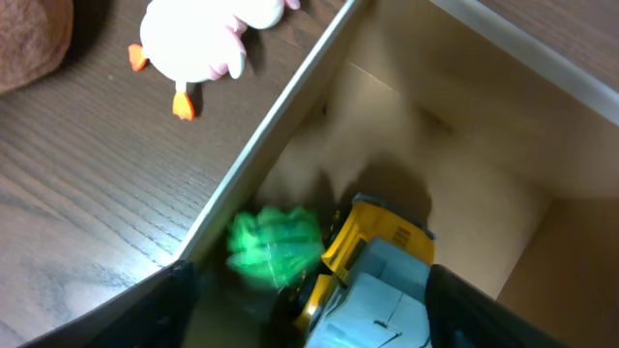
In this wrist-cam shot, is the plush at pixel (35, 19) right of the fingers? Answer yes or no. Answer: no
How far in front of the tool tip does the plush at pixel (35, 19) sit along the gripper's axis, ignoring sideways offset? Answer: 0.113 meters in the pointing direction.
